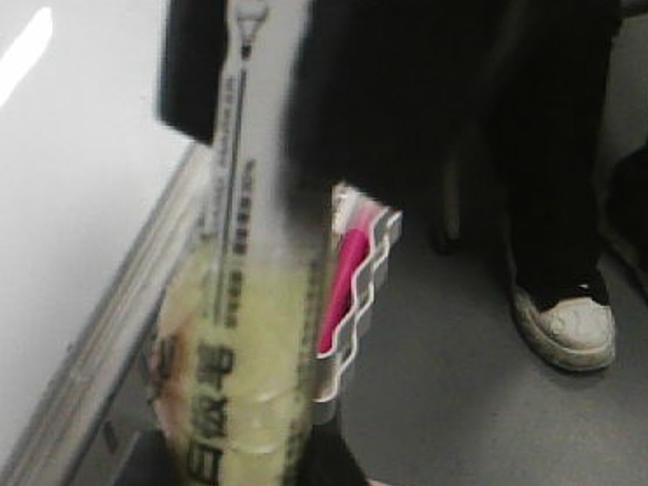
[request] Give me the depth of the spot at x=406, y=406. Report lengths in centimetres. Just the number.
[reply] 125.4
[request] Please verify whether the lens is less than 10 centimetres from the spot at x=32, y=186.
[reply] Nope.
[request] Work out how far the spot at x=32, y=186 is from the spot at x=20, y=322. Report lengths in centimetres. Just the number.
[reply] 4.3
